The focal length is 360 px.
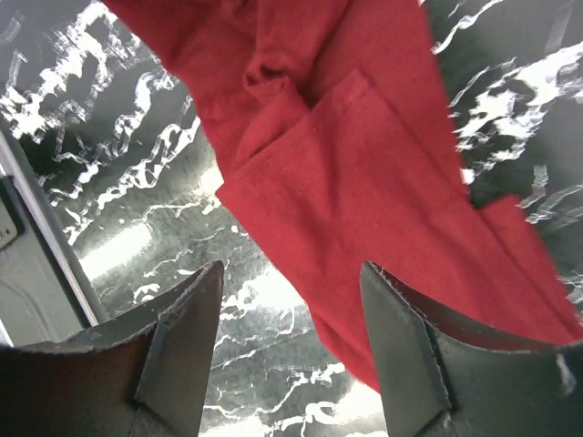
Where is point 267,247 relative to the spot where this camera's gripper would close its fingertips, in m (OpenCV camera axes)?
(-0.021, 0.001, 0.145)

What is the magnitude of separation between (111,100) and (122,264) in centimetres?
17.0

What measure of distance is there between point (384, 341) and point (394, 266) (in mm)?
167

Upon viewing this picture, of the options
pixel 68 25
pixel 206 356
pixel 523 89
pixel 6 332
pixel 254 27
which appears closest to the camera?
pixel 206 356

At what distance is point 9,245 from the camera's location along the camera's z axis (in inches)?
16.89

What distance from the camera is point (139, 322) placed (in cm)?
8.5

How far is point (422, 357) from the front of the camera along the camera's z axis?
0.258 ft

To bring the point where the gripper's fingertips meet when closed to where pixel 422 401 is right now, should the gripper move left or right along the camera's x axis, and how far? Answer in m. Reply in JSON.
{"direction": "right", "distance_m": 0.030}

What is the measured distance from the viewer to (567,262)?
0.832ft

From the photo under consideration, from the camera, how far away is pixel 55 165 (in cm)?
39.4

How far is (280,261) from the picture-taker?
293 millimetres

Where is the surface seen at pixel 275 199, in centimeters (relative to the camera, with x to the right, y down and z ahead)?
(-1.5, -1.8, 28.3)

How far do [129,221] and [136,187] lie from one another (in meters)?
0.04

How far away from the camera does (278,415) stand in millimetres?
347

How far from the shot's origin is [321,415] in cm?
33.2

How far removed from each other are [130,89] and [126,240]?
154 millimetres

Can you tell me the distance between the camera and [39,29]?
0.38 m

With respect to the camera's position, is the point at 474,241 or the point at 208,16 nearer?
the point at 474,241

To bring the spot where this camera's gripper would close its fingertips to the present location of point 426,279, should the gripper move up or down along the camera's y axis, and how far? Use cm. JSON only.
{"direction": "down", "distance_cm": 2.3}

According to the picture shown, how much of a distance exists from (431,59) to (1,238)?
50.0 centimetres

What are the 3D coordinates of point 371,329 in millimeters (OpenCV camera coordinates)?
(28, 39, 131)

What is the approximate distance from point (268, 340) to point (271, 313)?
0.03 meters

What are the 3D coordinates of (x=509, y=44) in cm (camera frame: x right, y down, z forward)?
(15.0, -12.5, 24.7)

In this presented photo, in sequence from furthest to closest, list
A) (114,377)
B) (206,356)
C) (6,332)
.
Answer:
1. (6,332)
2. (206,356)
3. (114,377)

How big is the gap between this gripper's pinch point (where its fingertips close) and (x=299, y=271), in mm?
142

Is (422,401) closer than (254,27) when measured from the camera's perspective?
Yes

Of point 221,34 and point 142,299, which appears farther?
point 142,299
